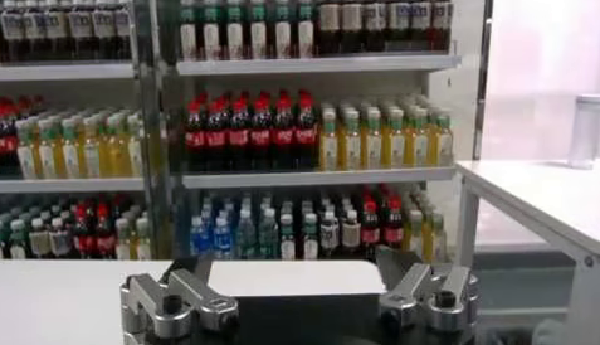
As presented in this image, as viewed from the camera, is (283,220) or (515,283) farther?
(515,283)

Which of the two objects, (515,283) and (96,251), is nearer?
(96,251)

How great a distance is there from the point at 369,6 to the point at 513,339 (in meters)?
1.105

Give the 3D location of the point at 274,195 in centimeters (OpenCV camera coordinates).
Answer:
(-9.6, 8.7, 155.8)

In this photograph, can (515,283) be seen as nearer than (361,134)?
No

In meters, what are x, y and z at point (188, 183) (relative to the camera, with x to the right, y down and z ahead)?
(-0.359, 0.034, 1.319)

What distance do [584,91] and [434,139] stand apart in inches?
41.10

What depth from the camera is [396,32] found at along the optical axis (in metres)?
1.302

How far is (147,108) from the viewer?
1187 millimetres

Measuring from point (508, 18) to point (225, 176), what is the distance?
54.52 inches

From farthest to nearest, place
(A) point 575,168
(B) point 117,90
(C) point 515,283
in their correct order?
(C) point 515,283, (B) point 117,90, (A) point 575,168

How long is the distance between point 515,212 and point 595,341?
11.38 inches

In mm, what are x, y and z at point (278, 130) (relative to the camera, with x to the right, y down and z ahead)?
(-69, -133, 1321)

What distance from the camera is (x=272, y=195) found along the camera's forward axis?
154.4 centimetres

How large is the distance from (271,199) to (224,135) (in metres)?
0.308

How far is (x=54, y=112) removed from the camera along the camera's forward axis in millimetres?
1425

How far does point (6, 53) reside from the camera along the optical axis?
1274mm

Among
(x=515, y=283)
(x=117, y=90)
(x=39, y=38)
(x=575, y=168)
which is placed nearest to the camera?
(x=575, y=168)

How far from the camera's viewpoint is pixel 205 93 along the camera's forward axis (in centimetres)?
150.8

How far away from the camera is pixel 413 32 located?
1.308 m

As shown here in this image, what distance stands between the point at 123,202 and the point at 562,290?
1722 millimetres

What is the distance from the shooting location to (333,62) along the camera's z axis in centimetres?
127.8

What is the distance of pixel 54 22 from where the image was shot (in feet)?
4.115
